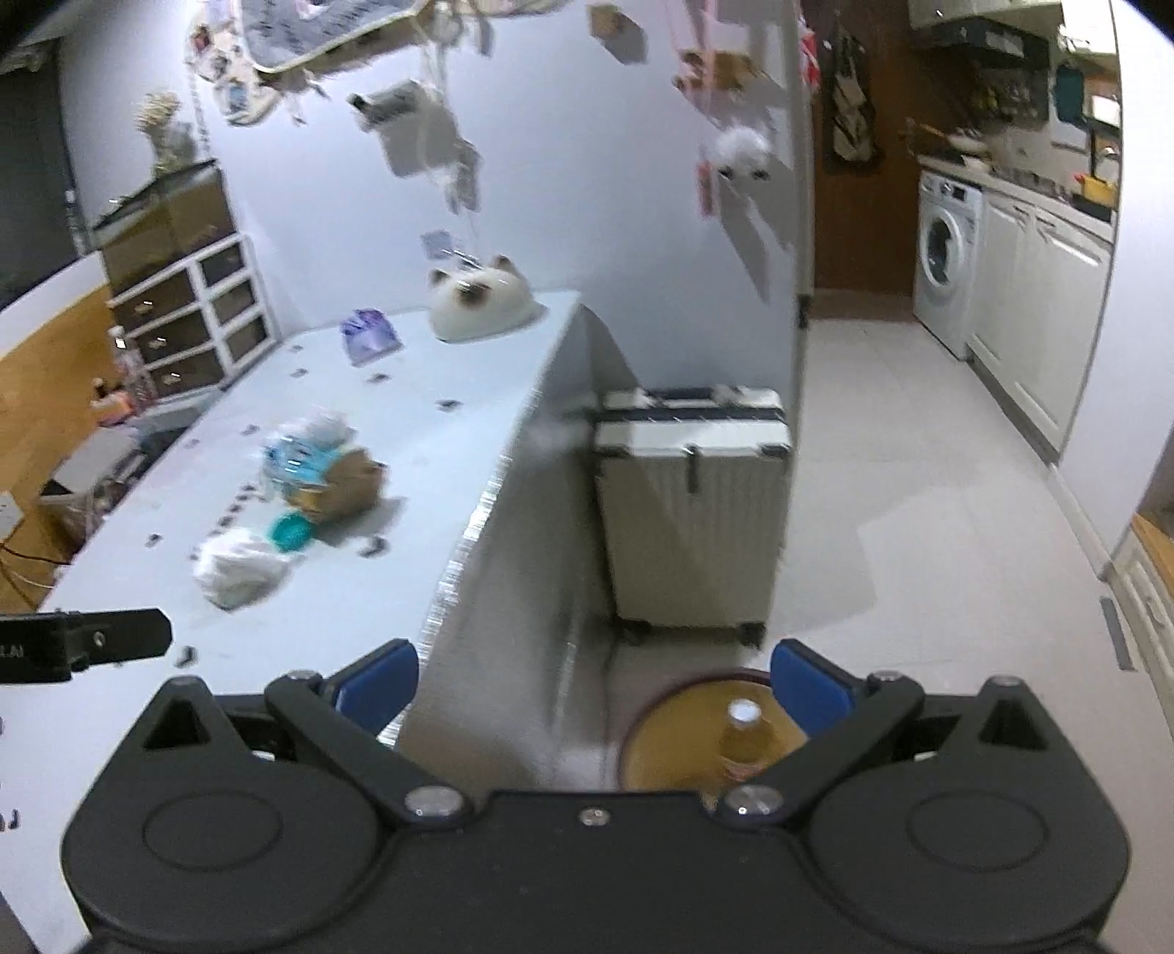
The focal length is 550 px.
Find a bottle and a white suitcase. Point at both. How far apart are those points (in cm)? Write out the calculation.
Bottle: at (740, 734), depth ≈ 58.9 cm
White suitcase: at (695, 514), depth ≈ 97.2 cm
Difference in the image plane ≈ 25.5 cm
Depth difference = 97.2 - 58.9 = 38.3 cm
Distance = sqrt(difference in the image plane^2 + depth difference^2) = sqrt(25.5^2 + 38.3^2) = 46.0 cm
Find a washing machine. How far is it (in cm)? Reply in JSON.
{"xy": [942, 256], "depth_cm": 204.3}
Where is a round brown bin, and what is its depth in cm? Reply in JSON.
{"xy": [682, 741], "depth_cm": 62.5}
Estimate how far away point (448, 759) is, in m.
0.40
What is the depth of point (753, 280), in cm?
89.6
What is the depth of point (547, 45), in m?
0.66
